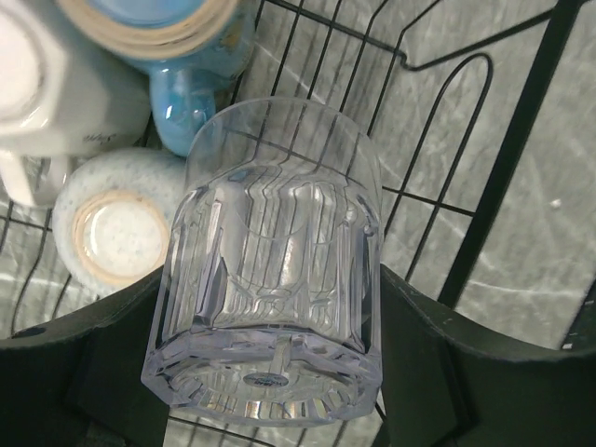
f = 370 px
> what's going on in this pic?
A dark gripper has a clear faceted cup between its fingers, over a black wire rack with mugs in it on a grey marbled surface.
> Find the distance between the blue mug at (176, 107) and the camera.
17.9 centimeters
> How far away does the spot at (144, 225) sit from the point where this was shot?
19.5 centimeters
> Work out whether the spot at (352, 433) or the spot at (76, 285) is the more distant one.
the spot at (352, 433)
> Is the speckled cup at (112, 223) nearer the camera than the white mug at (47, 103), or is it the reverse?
the white mug
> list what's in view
A clear plastic cup, a blue mug, a white mug, a speckled cup-like item, a black wire rack, dark gripper fingers and a grey marbled surface.
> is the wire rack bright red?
No, it's black.
